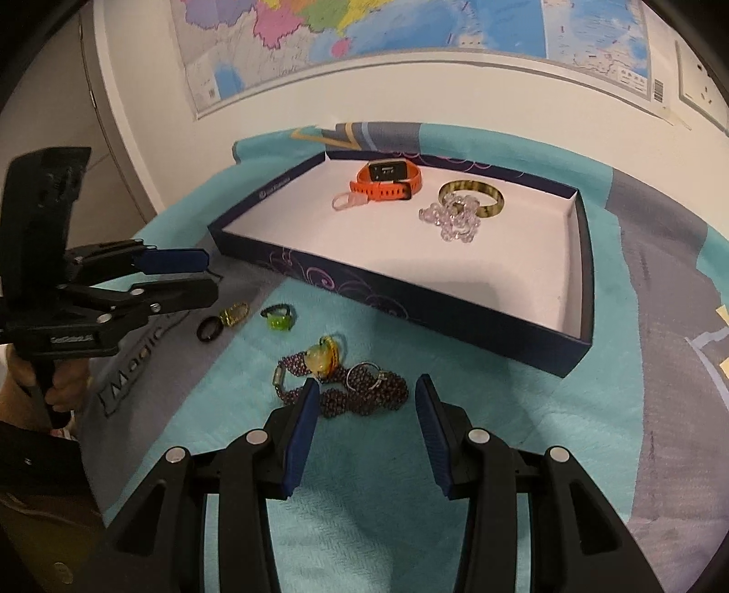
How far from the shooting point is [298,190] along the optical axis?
0.288 metres

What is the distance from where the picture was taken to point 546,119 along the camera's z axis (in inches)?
8.40

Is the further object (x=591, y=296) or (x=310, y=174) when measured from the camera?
(x=310, y=174)

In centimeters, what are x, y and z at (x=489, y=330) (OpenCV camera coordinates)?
(5.9, 0.7, 12.5)

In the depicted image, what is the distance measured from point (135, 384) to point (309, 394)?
166 millimetres

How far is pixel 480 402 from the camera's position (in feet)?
0.393

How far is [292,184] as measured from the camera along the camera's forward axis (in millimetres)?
286

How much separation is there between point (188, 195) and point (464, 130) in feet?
1.572

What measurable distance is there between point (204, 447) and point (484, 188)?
0.306 m

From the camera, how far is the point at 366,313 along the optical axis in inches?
6.55

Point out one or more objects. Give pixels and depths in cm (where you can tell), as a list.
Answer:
- fuzzy cloth [219, 402]: 14.1 cm
- beaded chain [365, 397]

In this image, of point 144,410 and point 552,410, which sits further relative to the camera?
point 144,410

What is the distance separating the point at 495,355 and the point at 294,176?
281 millimetres

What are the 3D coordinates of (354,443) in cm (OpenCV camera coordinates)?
(-0.5, 5.8, 11.8)

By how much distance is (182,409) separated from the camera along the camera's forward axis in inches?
5.51

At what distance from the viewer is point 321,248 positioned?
0.215 meters

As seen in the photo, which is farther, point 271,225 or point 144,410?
point 271,225

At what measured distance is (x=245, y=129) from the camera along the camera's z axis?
470 mm
